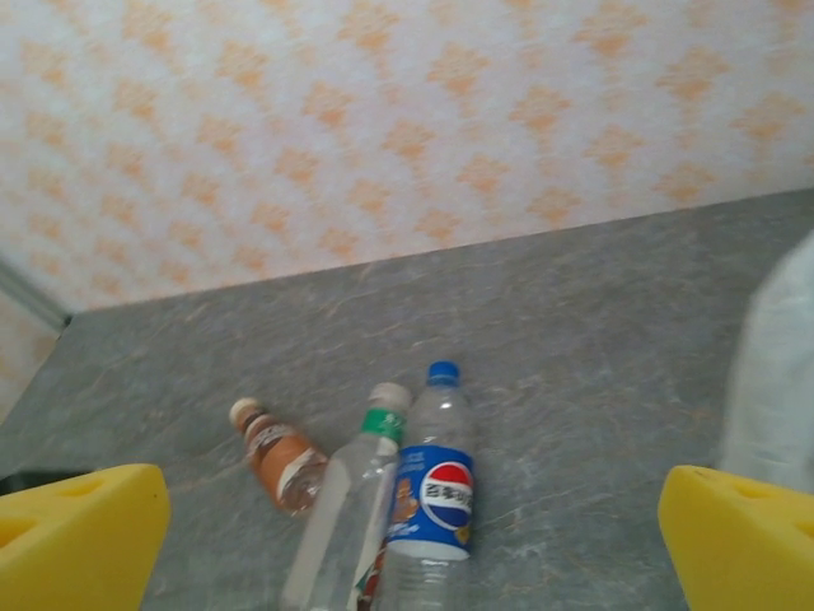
Prompt: how much further forward from the fingertips to the blue cap
Report lengths in centimetres. Use a full sentence.
Response: The forward distance from the fingertips along the tool axis to the blue cap is 33.4 cm.

Prompt: What's the sideways correction so the jaws line up with the blue cap (centimetres)? Use a full sentence.
Response: Measured sideways from the fingers, the position of the blue cap is 2.8 cm right.

